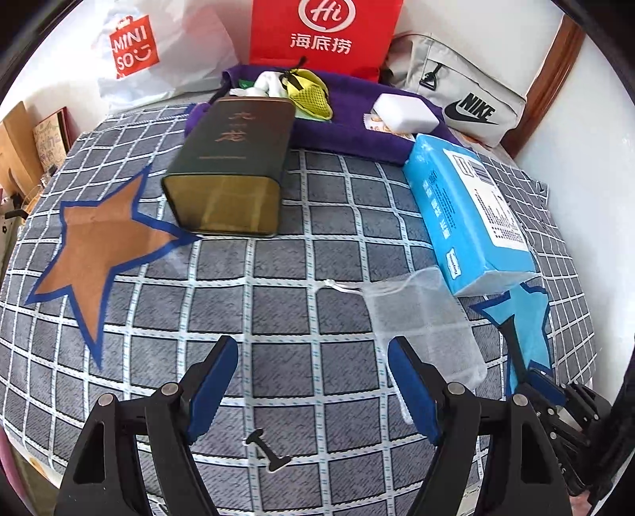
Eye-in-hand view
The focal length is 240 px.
Prompt: Depth-wise, the point at <154, 117> or the point at <344, 476>: which comes first?
Response: the point at <344, 476>

Prompt: What's the distance to the point at <302, 311> from the camera position?
Response: 160 mm

Prompt: What distance separates the point at <203, 380> from the camera?
Response: 74 mm

Prompt: Along the optical axis, what's the offset from the point at <191, 278> to the point at <302, 178>?
Response: 59 mm

Prompt: distance camera the point at <122, 195>
Response: 174 mm

